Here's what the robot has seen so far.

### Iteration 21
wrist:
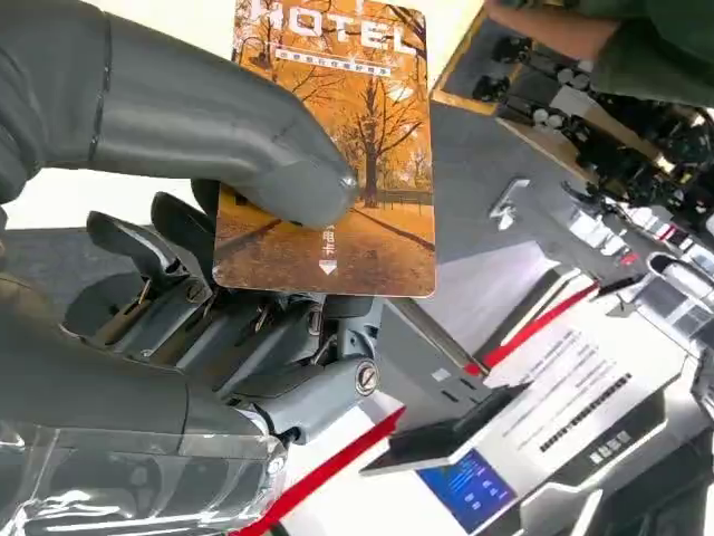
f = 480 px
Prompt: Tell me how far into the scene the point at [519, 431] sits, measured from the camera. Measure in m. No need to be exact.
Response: 8.3 m


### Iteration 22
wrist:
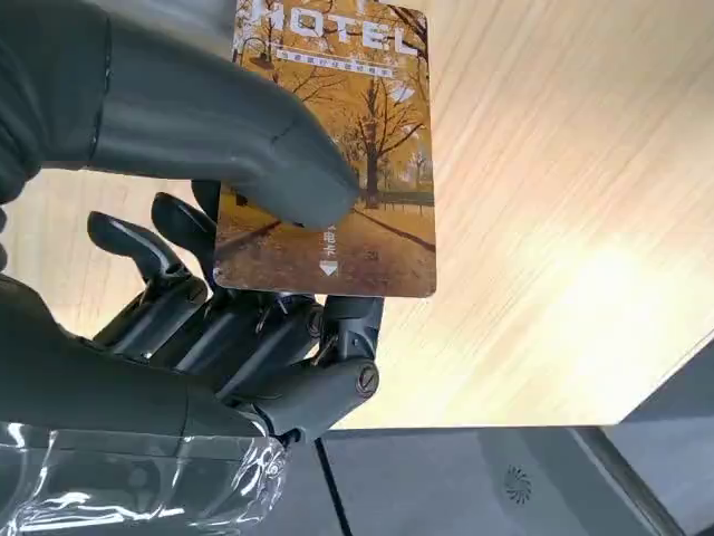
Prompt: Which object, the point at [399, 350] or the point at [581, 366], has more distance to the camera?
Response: the point at [581, 366]

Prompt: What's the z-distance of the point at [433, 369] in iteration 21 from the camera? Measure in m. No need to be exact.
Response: 1.3 m

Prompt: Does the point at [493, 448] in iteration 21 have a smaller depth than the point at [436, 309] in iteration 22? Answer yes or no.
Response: no

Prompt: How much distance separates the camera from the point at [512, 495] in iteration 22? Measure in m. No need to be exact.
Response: 1.3 m

